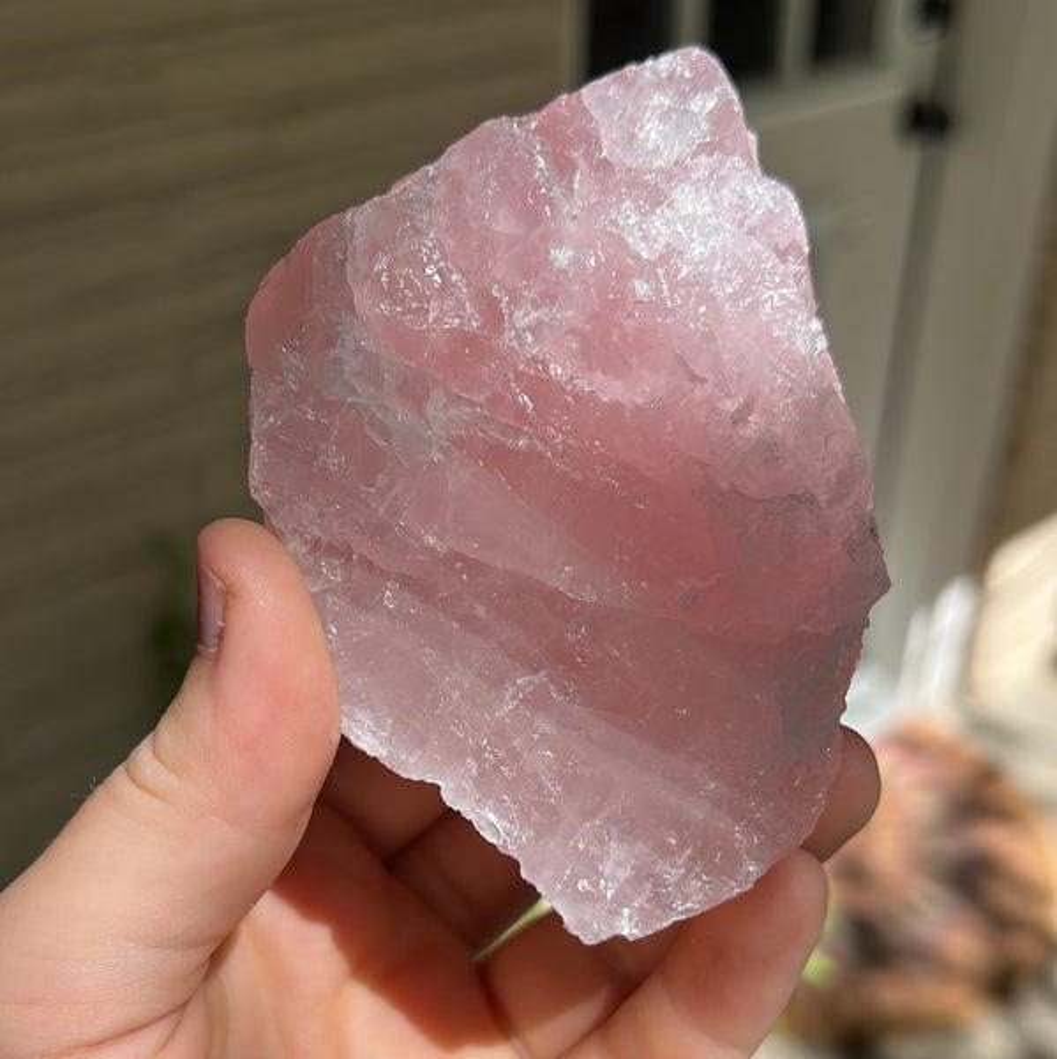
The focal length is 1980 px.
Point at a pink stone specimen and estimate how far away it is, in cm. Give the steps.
Pixel: (579, 495)
Endpoints: (516, 120), (657, 925)
Apparent size = sqrt((657 - 516)^2 + (925 - 120)^2) = 817 px
True size: about 11.5 cm
Distance = focal length * true size / apparent size = 1980 * 11.5 / 817 = 27.9 cm
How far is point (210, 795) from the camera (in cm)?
26.2
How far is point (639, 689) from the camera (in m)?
0.28
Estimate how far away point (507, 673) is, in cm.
28.2
